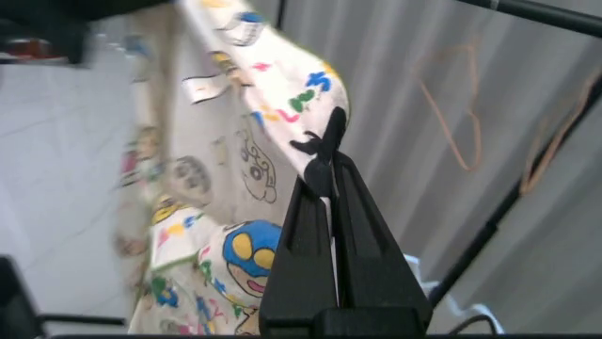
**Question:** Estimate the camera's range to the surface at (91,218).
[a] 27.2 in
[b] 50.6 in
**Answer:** b

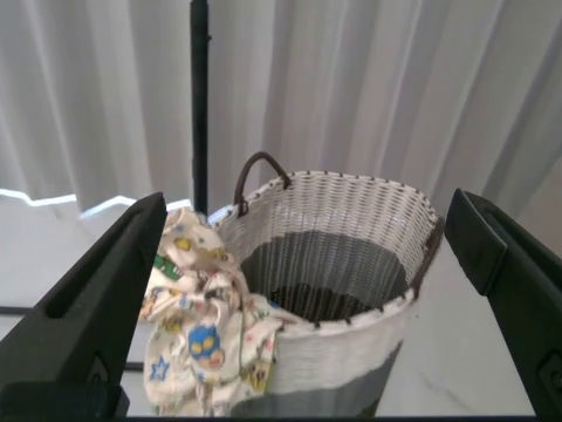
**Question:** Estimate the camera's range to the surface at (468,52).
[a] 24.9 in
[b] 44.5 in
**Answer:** b

